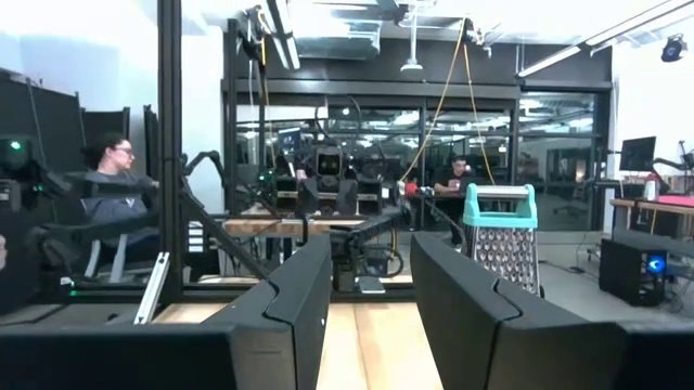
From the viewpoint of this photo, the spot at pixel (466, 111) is 4.7 meters away.
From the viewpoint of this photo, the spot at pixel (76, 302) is 0.7 meters away.
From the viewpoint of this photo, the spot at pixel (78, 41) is 3.4 meters away.
